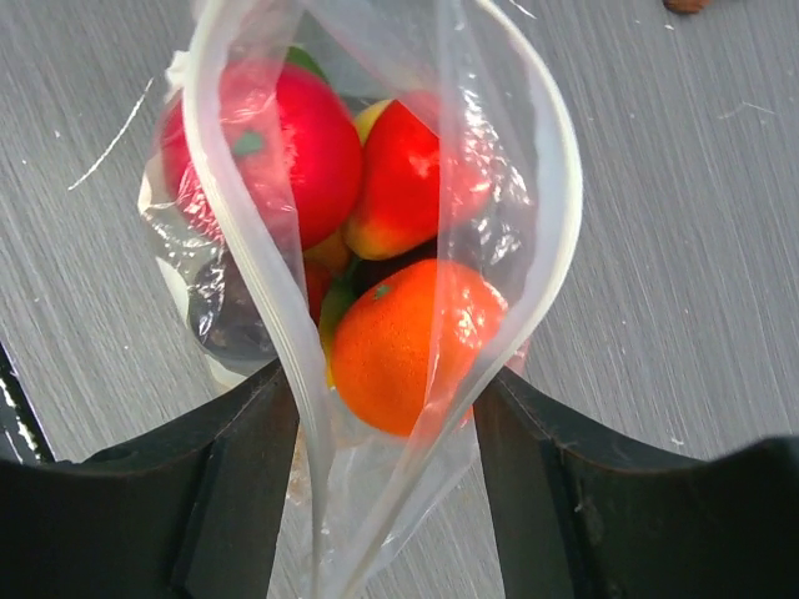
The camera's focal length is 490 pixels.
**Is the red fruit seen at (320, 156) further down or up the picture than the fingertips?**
up

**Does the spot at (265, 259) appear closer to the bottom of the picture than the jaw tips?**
nope

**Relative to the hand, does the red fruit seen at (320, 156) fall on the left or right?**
left

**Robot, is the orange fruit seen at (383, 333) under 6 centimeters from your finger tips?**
yep

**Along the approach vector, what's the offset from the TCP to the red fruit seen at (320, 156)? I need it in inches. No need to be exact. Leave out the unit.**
3

